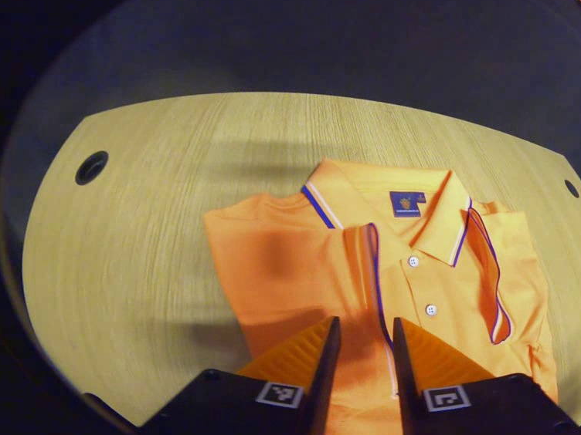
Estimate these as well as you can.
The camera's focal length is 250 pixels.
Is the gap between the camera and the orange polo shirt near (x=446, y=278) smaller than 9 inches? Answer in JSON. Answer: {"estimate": true}
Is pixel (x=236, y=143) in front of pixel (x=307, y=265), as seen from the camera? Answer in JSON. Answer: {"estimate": false}
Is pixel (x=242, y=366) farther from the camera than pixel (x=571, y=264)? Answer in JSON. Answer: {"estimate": false}
